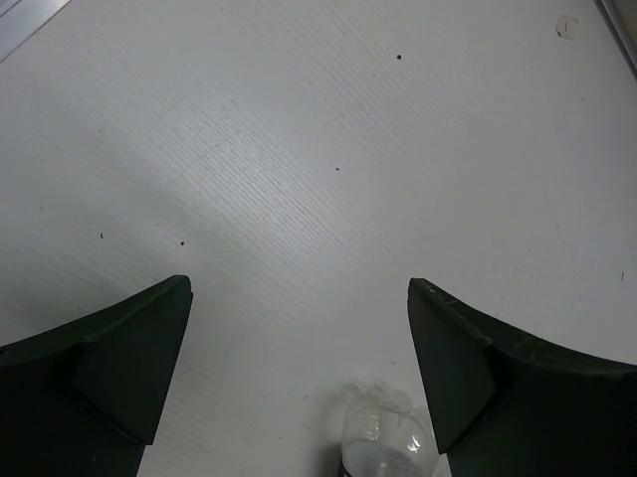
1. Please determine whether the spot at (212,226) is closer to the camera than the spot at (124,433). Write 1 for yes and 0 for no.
0
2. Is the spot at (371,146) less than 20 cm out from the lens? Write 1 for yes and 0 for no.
0
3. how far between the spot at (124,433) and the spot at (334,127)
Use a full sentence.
A string stretched from the spot at (124,433) to the spot at (334,127) would measure 22.2 cm.
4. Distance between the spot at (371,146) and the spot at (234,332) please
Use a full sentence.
In the real scene, the spot at (371,146) and the spot at (234,332) are separated by 16.0 cm, point to point.
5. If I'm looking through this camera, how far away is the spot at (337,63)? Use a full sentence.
From where the picture was taken, the spot at (337,63) is about 26.8 cm away.
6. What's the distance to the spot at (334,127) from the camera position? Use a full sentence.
From where the picture was taken, the spot at (334,127) is about 26.9 cm away.
